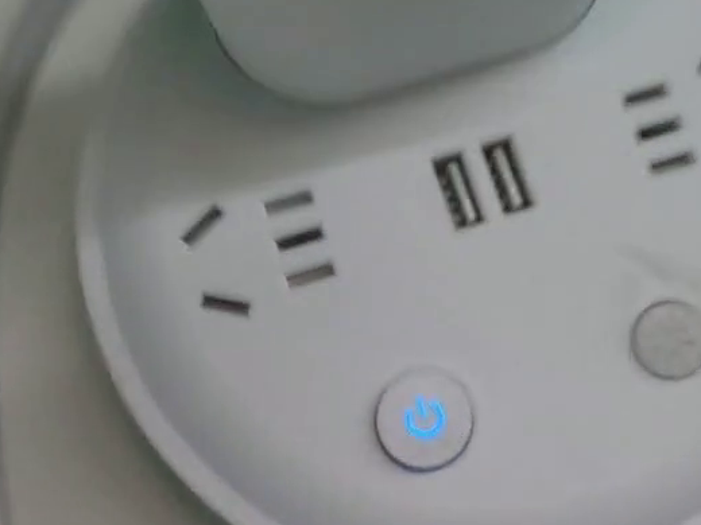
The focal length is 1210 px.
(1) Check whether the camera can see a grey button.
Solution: Yep
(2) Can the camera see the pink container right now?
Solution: Nope
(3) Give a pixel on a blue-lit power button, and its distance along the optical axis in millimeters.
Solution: <425, 419>, 200 millimetres
